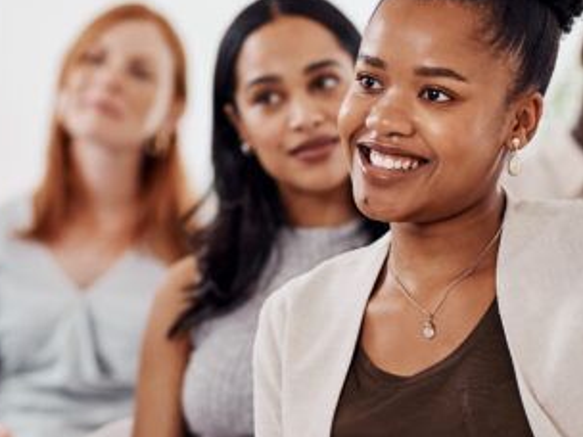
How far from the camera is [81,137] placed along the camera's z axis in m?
3.99

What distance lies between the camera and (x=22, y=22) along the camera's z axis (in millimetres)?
4864

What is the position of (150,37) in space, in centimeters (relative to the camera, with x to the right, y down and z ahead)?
(-34, -44, 412)

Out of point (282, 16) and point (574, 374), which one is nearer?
point (574, 374)

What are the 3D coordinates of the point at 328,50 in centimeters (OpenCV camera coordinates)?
(6, -28, 289)

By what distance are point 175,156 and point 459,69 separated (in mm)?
2087

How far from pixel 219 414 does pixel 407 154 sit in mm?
948

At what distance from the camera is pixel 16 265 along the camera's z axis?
3.82 metres

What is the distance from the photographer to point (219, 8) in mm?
5103

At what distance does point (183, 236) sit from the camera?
3838 mm

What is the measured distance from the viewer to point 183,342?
9.39ft

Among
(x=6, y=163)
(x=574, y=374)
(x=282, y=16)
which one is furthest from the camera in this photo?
(x=6, y=163)

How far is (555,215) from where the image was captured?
78.3 inches

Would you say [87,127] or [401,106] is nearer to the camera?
[401,106]

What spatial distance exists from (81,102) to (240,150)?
1.13 metres

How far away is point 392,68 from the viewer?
77.5 inches

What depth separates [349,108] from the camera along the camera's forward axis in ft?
6.59

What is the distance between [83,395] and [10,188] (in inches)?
52.4

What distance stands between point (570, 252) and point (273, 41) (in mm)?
1065

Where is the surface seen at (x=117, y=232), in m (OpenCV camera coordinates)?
(-0.40, 0.03, 3.88)

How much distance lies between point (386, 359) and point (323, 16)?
3.40ft

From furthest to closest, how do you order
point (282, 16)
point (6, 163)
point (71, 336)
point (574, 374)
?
point (6, 163) → point (71, 336) → point (282, 16) → point (574, 374)

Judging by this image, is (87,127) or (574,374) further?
(87,127)
